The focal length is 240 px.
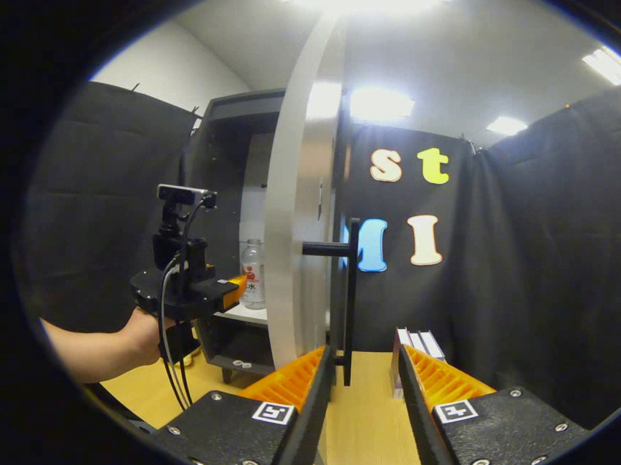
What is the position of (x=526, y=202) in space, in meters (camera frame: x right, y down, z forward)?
(0.895, -0.169, 0.648)

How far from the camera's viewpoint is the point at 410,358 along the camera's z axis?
0.102m

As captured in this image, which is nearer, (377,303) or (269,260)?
(269,260)

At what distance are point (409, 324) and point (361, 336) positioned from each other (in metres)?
0.244

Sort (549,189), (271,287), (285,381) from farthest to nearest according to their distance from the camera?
(549,189)
(271,287)
(285,381)

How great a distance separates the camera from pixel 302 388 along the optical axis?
90mm

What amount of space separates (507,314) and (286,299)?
99.7cm

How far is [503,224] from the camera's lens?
0.765m

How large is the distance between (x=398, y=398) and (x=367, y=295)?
58.8cm

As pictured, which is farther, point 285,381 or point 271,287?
point 271,287

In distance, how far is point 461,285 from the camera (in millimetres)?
895

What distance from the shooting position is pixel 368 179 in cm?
113.6

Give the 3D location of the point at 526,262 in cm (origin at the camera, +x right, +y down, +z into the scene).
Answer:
(84.1, 12.4, 60.0)

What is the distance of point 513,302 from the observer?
60.9cm

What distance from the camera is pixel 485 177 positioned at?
3.020 ft

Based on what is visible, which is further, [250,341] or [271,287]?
[250,341]

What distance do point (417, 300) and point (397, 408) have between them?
63.7 centimetres

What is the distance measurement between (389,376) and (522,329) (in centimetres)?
57.6

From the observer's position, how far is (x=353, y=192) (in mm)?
1129

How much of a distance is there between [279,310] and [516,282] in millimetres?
990

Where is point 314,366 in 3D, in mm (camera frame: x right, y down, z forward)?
(-2, 89, 115)

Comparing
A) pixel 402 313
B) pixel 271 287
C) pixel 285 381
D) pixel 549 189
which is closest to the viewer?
pixel 285 381

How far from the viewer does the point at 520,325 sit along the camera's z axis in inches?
21.15
